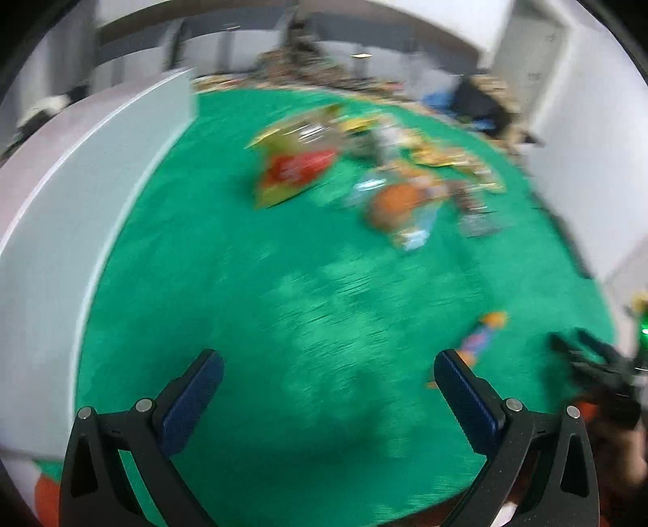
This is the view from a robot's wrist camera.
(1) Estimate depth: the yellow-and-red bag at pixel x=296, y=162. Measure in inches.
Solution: 7.3
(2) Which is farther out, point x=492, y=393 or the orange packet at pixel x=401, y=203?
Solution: orange packet at pixel x=401, y=203
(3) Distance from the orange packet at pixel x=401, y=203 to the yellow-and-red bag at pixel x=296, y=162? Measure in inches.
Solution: 4.2
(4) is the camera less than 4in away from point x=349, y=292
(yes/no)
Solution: No.
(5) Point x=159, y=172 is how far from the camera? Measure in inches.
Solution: 8.6
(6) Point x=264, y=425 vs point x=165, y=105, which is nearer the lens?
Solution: point x=264, y=425
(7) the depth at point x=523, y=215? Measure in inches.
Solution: 12.7
